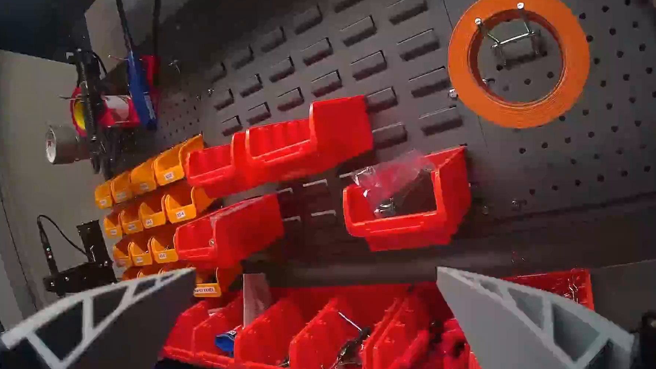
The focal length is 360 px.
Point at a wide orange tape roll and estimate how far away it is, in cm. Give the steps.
Position in the image: (504, 5)
Endpoints: (448, 58), (589, 58)
Size in pixels = 589 - 448 = 141 px
Actual size ≈ 11.4 cm
Distance = focal length · actual size / size in pixels = 360 · 11.4 / 141 = 29.1 cm
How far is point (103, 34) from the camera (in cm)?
105.5
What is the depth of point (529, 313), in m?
0.079
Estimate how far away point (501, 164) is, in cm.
42.4
